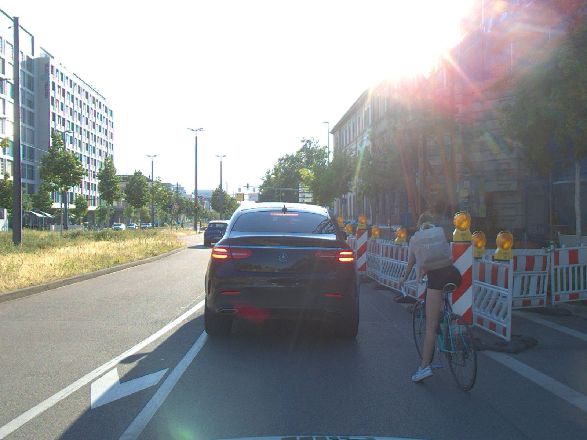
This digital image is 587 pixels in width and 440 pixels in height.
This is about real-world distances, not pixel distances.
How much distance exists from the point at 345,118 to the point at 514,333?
2253 inches

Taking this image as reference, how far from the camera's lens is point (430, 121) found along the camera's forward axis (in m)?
14.7

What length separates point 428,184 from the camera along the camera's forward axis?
1591 centimetres

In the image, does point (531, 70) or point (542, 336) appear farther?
point (531, 70)

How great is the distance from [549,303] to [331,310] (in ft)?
18.3

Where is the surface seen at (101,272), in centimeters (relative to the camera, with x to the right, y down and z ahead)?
(-496, 129, 1532)

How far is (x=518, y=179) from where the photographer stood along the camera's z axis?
15998 mm

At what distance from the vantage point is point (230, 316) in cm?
752

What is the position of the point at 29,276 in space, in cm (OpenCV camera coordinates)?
(-562, 115, 1269)

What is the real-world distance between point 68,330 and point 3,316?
1788 mm

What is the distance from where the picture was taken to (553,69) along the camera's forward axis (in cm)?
1176

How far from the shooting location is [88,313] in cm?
961

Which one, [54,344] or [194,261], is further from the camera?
[194,261]

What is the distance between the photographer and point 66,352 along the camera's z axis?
6836mm

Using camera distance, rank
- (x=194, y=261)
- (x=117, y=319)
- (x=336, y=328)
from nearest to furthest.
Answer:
(x=336, y=328) < (x=117, y=319) < (x=194, y=261)

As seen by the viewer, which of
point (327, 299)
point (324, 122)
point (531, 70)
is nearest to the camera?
point (327, 299)

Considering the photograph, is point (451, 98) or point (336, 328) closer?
point (336, 328)

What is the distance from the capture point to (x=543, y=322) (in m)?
9.31

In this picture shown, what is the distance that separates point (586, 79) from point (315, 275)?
878cm

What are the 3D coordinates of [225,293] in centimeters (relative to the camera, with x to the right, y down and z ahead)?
(-80, 83, 700)

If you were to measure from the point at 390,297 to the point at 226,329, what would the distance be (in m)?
5.51

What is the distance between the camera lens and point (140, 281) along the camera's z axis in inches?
564

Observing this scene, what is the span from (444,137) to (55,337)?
1050 cm
